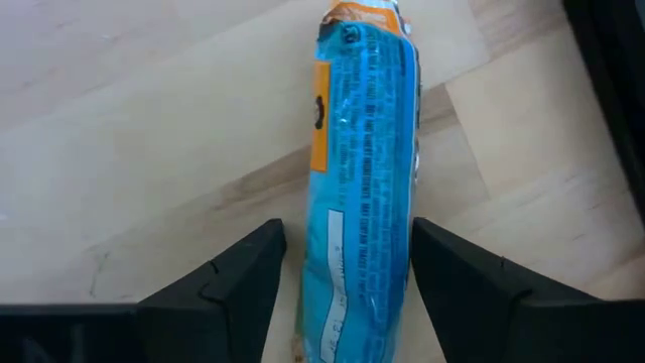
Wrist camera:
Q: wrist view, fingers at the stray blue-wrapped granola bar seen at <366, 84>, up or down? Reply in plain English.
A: To point right at the stray blue-wrapped granola bar seen at <366, 84>, the image-frame shift for the gripper is up.
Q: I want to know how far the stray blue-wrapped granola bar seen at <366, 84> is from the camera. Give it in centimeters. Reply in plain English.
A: The stray blue-wrapped granola bar seen at <366, 84> appears at a camera distance of 8.5 cm.
